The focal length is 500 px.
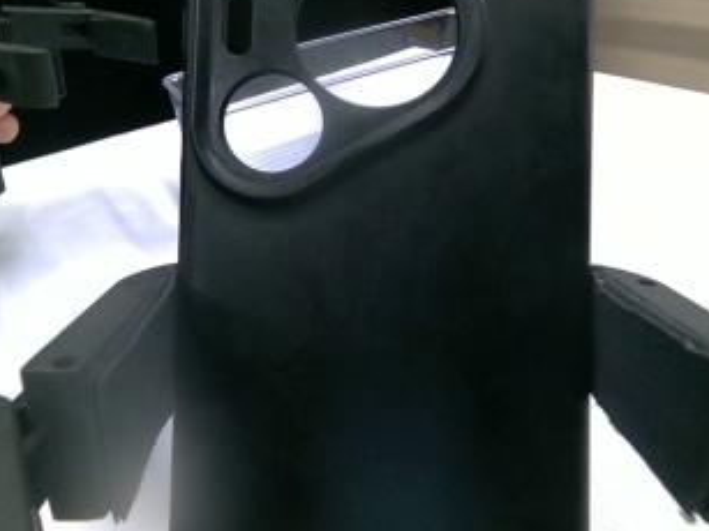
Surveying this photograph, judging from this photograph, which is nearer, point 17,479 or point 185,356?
point 17,479

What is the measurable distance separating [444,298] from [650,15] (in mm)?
1668

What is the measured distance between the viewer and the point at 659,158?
1.097 feet

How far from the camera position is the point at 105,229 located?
1.074ft

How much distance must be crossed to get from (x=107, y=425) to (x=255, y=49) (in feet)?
0.19

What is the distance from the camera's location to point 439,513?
80 millimetres

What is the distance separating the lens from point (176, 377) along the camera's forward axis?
3.18 inches

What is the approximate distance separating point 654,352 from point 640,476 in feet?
0.41

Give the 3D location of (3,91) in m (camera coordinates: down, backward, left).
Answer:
(-0.072, -0.200, 0.146)

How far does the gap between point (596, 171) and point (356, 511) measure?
1.021 ft

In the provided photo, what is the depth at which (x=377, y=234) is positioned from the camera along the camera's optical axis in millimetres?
78

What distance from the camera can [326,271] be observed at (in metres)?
0.08

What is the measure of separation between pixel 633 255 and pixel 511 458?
0.22 m

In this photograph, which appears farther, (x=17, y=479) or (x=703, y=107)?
(x=703, y=107)

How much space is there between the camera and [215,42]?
0.250ft

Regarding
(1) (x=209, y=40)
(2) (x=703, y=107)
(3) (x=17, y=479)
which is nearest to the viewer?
(3) (x=17, y=479)

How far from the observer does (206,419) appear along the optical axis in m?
0.08

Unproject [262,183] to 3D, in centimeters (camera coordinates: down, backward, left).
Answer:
(-1.2, -7.5, 1.4)

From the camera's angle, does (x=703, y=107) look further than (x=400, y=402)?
Yes

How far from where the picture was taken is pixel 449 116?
7.9 cm

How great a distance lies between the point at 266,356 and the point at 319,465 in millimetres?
19

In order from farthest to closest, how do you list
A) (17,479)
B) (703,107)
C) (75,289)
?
(703,107) → (75,289) → (17,479)

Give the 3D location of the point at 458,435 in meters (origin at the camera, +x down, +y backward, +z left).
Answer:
(0.027, -0.080, -0.016)
